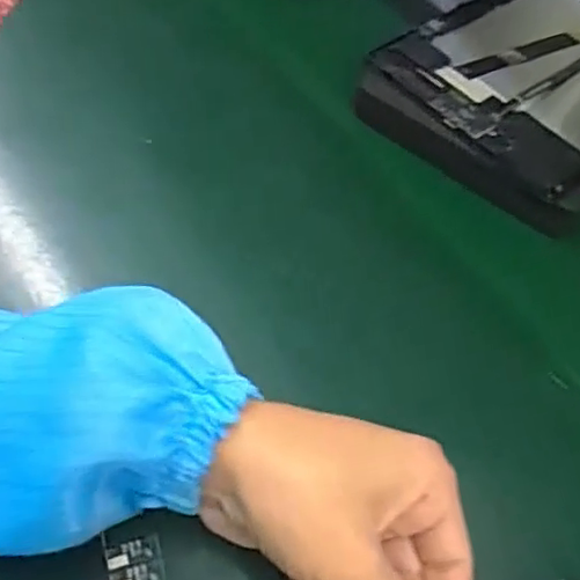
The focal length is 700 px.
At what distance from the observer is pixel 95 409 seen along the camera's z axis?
21.0 centimetres

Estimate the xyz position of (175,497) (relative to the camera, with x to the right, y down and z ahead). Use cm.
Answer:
(-3.9, 7.0, 23.7)

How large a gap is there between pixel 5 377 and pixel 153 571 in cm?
10.4

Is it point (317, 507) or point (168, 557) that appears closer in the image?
point (317, 507)

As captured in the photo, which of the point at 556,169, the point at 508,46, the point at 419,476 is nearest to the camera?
the point at 419,476

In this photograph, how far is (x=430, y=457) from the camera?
0.249 m

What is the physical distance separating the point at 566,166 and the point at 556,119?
0.126 feet

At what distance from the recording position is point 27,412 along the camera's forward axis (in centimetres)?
21.5

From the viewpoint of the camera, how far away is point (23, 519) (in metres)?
0.217

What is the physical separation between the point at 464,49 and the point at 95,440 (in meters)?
0.349

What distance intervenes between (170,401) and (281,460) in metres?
0.040

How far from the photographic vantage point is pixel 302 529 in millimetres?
223

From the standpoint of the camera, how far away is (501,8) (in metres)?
0.472

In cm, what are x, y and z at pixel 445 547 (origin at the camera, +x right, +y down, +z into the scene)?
(5.7, 9.4, 24.9)

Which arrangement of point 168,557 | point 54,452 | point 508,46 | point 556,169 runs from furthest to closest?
point 508,46 > point 556,169 > point 168,557 > point 54,452

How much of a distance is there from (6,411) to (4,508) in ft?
0.099

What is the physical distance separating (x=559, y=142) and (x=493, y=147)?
0.042m

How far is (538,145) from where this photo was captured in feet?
1.284

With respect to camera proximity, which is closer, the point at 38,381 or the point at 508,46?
the point at 38,381

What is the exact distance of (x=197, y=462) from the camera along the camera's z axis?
0.737 ft

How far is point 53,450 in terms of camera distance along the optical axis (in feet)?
0.691

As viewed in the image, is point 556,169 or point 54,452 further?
point 556,169

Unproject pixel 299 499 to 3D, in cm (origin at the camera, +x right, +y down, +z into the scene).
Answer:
(0.3, 6.7, 22.3)
